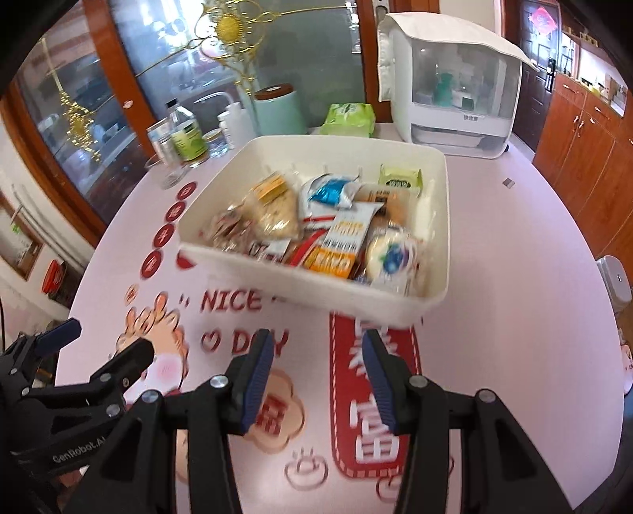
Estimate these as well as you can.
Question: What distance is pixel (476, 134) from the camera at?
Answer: 35.5 cm

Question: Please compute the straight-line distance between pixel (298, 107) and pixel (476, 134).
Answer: 38.9 cm

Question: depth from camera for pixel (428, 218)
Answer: 32.3 cm

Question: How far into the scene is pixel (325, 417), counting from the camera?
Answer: 21.4 cm

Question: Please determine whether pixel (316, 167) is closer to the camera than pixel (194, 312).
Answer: no

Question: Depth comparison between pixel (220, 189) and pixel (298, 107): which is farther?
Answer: pixel (298, 107)

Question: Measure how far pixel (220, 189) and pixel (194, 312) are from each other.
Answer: 18.7 cm

